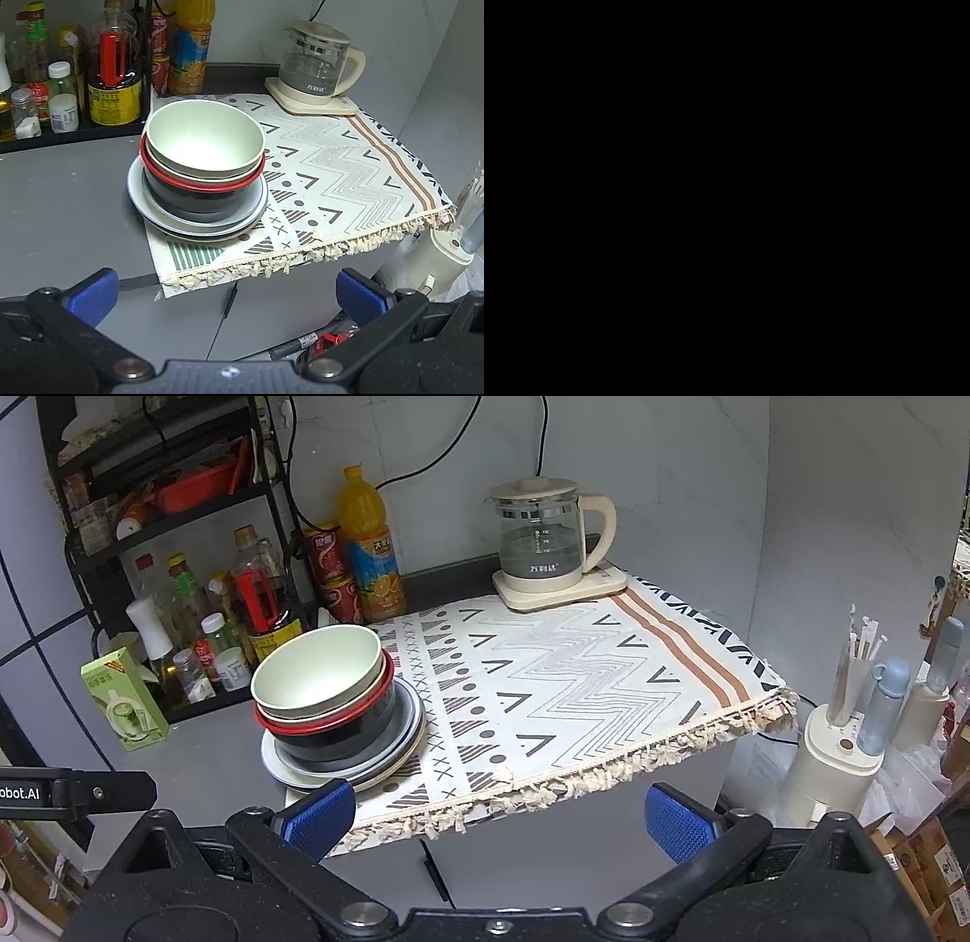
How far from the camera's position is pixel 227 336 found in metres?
0.741

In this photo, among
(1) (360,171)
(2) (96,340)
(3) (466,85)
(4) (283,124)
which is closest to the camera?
(2) (96,340)

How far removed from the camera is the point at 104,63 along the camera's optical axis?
0.491 metres

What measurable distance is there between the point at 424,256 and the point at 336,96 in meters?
0.624

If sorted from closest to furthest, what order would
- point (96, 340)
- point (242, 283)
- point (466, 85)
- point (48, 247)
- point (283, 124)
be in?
point (96, 340) < point (48, 247) < point (242, 283) < point (283, 124) < point (466, 85)

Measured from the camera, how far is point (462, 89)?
1.053 meters

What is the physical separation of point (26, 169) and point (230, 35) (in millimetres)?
571

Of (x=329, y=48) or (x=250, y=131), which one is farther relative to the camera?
(x=329, y=48)

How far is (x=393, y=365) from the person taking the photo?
0.192 feet

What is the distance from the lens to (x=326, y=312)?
3.059ft

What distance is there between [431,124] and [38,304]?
1483 millimetres

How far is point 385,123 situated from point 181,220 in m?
1.159

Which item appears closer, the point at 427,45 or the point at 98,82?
the point at 98,82

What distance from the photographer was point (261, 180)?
51.1cm

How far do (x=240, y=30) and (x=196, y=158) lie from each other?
46.6cm

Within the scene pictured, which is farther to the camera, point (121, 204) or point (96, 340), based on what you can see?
point (121, 204)

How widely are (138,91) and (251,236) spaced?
330 millimetres

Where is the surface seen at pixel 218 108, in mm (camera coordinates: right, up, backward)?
(-33, 128, -474)

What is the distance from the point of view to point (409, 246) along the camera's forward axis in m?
1.202

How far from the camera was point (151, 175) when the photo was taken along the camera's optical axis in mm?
412

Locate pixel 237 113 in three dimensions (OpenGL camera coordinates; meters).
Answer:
(-0.007, 0.120, -0.468)

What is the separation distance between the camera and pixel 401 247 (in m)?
1.214

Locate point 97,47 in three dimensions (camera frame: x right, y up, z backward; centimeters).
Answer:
(-24.3, 25.2, -48.4)
